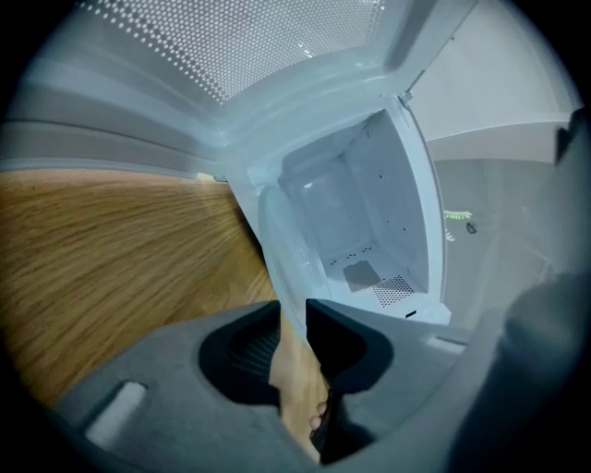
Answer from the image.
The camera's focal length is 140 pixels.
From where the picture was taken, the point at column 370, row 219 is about 14.6 in away.
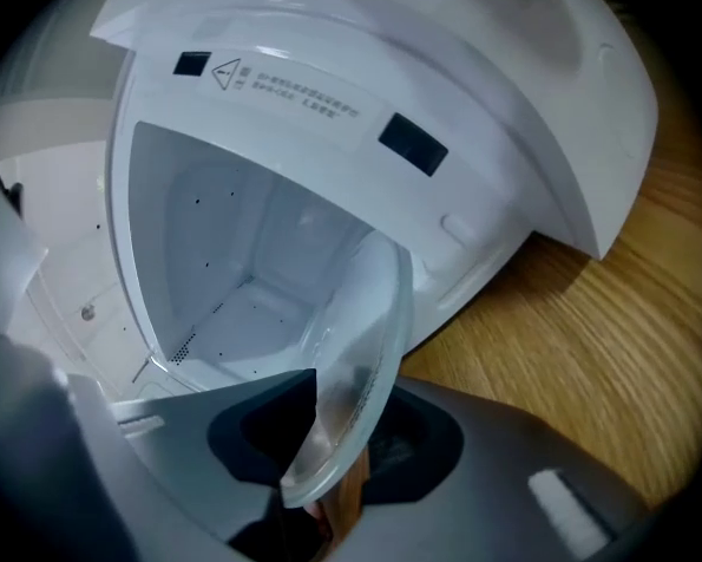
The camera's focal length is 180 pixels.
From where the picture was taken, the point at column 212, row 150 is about 4.5 in away.
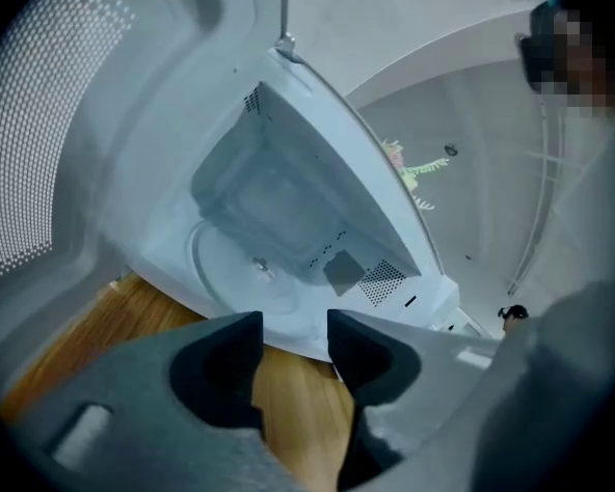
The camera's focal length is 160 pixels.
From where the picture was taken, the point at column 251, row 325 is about 3.2 in away.
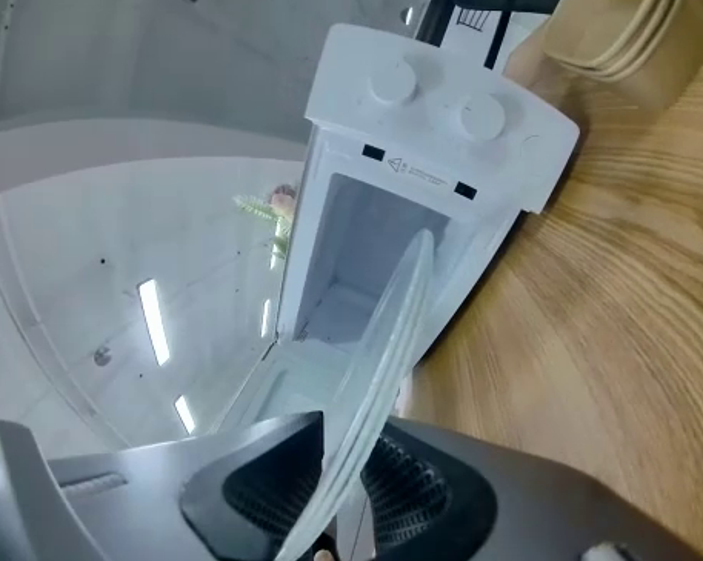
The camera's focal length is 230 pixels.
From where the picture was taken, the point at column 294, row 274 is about 12.5 in away.
